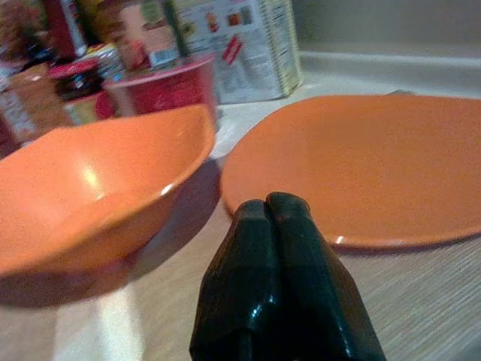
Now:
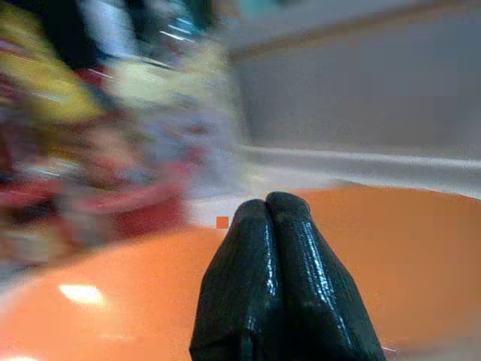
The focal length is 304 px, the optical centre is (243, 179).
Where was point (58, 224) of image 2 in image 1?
[96, 99]
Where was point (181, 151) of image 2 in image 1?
[220, 44]
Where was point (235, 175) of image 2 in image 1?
[275, 76]
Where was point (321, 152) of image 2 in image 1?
[382, 57]
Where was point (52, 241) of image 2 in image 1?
[90, 114]
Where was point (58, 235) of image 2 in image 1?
[96, 109]
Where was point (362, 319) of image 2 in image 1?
on the gripper
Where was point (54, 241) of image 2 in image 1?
[92, 114]
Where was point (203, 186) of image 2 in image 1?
[241, 85]
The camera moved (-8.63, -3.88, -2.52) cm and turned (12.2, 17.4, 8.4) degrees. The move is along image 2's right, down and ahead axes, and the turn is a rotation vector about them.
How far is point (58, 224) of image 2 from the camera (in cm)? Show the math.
In image 1: (96, 99)
Lens distortion: small
With the camera's turn undone = (96, 99) rotated by (-12.2, -17.4, -8.4) degrees = (-44, 189)
Parallax in x = -44 - 58 = -102 px
Pixels from centre = -44 - 243 = -287 px
Depth = (focal length * move right - pixels from centre * move ahead) / parallax = (304 * (-8.63) - (-287) * (-2.52)) / (-102) = (-2623.52 - 723.24) / (-102) = -3346.76 / (-102) = 32.8 cm
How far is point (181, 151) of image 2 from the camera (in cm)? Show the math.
In image 1: (220, 44)
Lens distortion: small
With the camera's turn undone = (220, 44) rotated by (-12.2, -17.4, -8.4) degrees = (111, 120)
Parallax in x = 111 - 181 = -70 px
Pixels from centre = 111 - 243 = -132 px
Depth = (focal length * move right - pixels from centre * move ahead) / parallax = (304 * (-8.63) - (-132) * (-2.52)) / (-70) = (-2623.52 - 332.64) / (-70) = -2956.16 / (-70) = 42.2 cm
